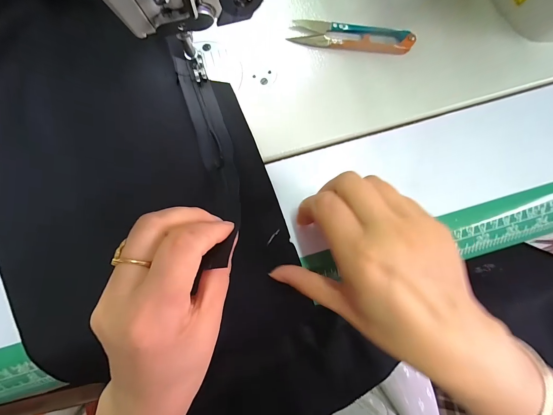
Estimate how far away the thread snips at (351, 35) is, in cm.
22.5
